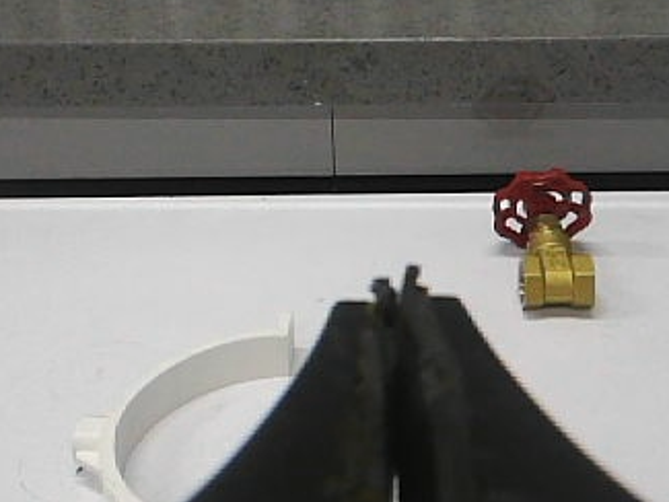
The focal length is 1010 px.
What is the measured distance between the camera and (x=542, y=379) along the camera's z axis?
1.459 ft

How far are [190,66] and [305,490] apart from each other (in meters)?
0.52

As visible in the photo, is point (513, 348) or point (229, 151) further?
point (229, 151)

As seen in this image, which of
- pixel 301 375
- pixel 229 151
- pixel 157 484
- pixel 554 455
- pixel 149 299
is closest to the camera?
pixel 554 455

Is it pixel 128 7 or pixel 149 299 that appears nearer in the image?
pixel 149 299

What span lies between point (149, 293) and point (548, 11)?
28.6cm

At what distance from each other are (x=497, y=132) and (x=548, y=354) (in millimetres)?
172

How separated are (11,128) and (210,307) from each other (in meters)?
0.19

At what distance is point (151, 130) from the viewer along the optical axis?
603mm

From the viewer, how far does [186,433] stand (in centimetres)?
43.2

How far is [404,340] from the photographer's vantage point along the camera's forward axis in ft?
0.38

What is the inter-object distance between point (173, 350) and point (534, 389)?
166mm

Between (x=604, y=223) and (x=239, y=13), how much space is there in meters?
0.25

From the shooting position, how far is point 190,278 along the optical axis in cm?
53.3

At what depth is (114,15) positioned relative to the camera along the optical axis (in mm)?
614

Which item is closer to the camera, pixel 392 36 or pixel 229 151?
pixel 392 36

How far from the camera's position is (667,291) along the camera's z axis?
49.9cm

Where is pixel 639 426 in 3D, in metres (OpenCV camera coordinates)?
(0.123, 0.071, 0.414)

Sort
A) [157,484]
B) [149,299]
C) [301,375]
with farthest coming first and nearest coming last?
[149,299]
[157,484]
[301,375]

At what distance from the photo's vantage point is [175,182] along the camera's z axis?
624mm

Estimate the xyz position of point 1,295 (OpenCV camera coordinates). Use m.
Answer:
(-0.168, 0.021, 0.531)

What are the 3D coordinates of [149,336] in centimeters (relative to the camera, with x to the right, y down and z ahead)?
(-8.7, 4.0, 49.2)

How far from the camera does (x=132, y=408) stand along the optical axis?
1.382 feet
